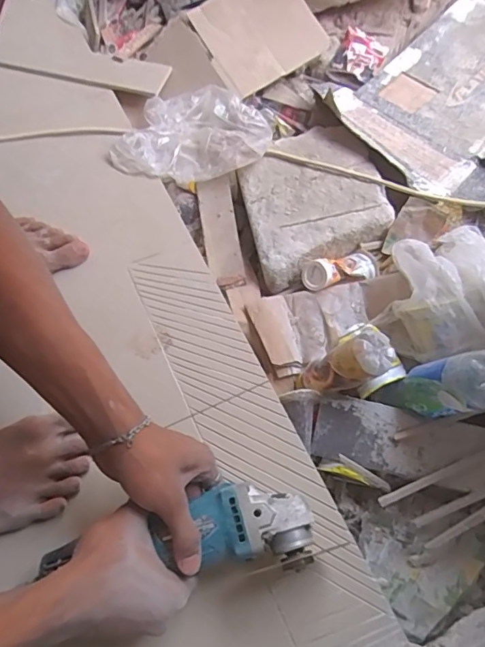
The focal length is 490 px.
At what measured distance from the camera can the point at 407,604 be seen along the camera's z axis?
1.740 feet

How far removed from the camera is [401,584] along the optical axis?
54.0cm

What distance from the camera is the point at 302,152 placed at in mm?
764

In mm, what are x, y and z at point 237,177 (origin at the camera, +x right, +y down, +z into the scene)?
(-8, -230, 771)

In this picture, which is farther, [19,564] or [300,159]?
[300,159]

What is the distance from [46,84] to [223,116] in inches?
12.93

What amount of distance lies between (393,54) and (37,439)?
2.951ft

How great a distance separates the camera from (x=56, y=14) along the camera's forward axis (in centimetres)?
94.5

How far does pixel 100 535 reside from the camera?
1.318 ft

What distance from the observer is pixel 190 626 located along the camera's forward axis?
466 mm

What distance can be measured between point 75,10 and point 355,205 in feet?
2.347

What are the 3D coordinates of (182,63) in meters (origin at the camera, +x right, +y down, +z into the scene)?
(-0.107, -0.466, 0.878)

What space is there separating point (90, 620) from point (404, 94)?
34.69 inches

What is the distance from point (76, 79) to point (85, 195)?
26.0 cm

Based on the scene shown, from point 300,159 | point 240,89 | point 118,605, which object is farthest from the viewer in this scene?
point 240,89

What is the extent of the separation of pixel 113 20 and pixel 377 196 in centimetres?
67.2

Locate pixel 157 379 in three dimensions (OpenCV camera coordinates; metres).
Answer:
(-0.104, 0.068, 0.596)

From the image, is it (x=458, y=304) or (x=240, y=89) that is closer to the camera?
(x=458, y=304)

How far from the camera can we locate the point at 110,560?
0.390 meters

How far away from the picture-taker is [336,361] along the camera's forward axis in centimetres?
58.1

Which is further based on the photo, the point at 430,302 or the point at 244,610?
the point at 430,302

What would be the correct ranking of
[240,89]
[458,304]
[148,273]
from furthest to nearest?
[240,89] > [148,273] > [458,304]

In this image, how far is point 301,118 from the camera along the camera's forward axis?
2.762 feet
